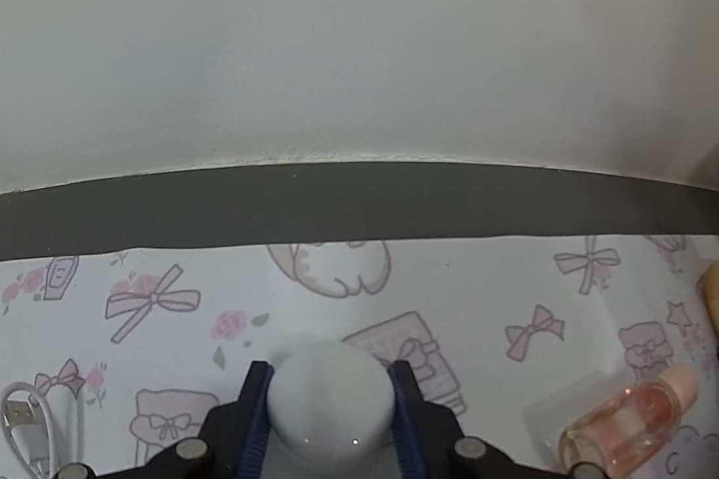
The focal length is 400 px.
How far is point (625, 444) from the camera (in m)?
0.091
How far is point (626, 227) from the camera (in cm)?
16.7
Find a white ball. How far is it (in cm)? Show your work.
Pixel: (340, 419)
Opposite edges: (281, 441), (382, 365)
Span in the image = √((382 - 281)² + (441 - 365)²) = 126 px
Real span ≈ 3.6 cm
Depth = focal length · real span / span in the image = 400 · 3.6 / 126 = 11.4 cm
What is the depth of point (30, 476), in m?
0.101
